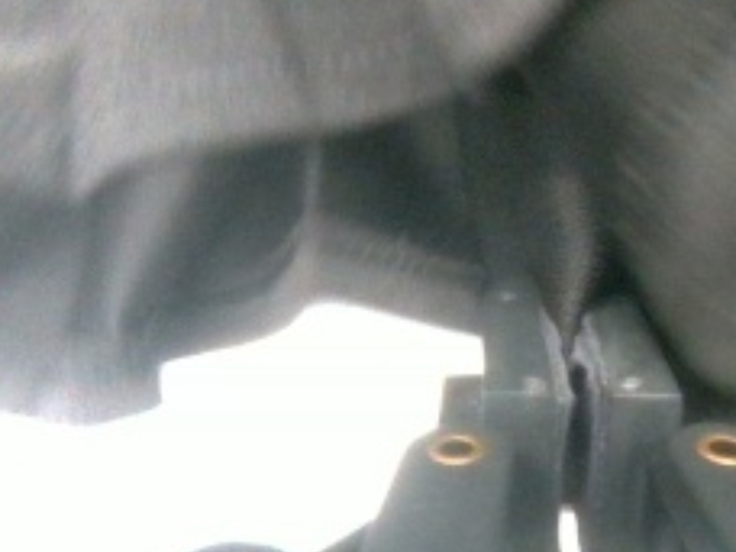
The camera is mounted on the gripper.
Does the spot at (447,482) appear deeper in the image than the spot at (363,485)? True or false?
Answer:
false
Does the spot at (724,30) appear deeper in the image than the spot at (466,298)? True or false?
Answer:
false
Does the spot at (269,443) appear deeper in the image than the spot at (156,53)? True or false?
Answer:
true
depth of the spot at (437,311)
[m] Tell me briefly.
Answer:
Maybe 0.124 metres.
Now find how far the spot at (156,53) is from the spot at (447,482). [m] Tell me briefly.
Answer:
Approximately 0.090 metres.
